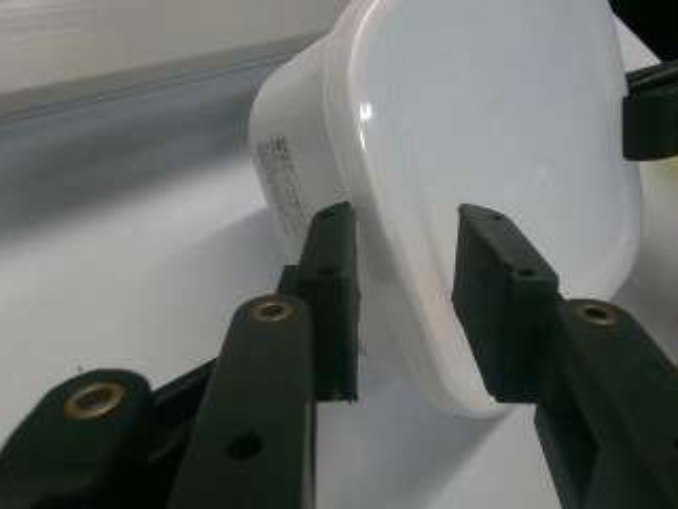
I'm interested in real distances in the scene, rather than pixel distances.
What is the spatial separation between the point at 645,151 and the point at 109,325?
0.186 metres

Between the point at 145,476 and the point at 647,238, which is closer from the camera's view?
the point at 145,476

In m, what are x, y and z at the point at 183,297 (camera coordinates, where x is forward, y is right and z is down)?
(0.160, -0.052, 0.015)

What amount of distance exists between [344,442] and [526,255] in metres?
0.104

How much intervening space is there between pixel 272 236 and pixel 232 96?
7.3cm

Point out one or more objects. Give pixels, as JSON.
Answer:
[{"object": "printed label", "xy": [282, 181]}]

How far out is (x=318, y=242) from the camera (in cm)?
8.6

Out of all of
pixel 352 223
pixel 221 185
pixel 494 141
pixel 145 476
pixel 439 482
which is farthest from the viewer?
pixel 221 185

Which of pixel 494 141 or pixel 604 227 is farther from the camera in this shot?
pixel 604 227

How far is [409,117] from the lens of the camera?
10.8cm

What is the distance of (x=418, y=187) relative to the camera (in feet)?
0.353

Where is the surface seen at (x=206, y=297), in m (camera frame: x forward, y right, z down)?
(0.162, -0.045, 0.015)

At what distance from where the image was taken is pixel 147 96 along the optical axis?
19.5cm

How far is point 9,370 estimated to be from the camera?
13.4 cm

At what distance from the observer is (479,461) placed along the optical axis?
16.5 centimetres

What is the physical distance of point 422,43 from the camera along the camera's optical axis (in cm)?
11.0

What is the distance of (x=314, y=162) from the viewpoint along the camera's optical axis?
11.2 cm
